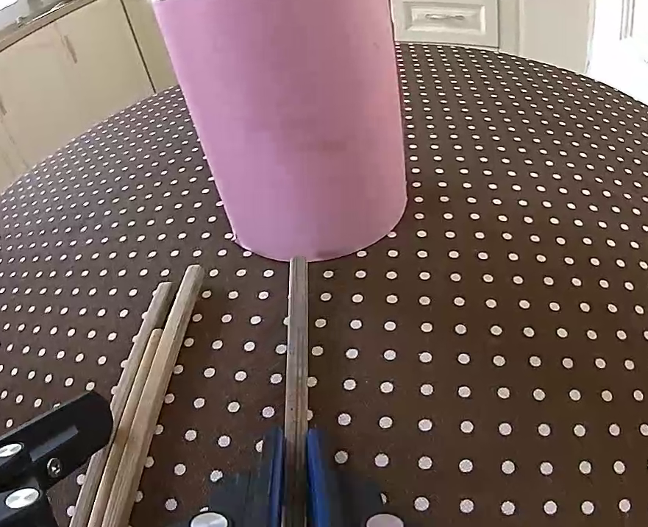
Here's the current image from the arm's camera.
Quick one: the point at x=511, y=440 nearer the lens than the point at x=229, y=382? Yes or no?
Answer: yes
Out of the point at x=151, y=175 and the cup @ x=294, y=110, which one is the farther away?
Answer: The point at x=151, y=175 sits farther back.
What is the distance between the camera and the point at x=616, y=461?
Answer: That's 4.1in.
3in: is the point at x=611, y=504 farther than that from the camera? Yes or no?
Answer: yes
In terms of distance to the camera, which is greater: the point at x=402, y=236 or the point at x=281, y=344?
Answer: It's the point at x=402, y=236.
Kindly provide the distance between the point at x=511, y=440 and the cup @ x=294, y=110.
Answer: Roughly 4.6in.
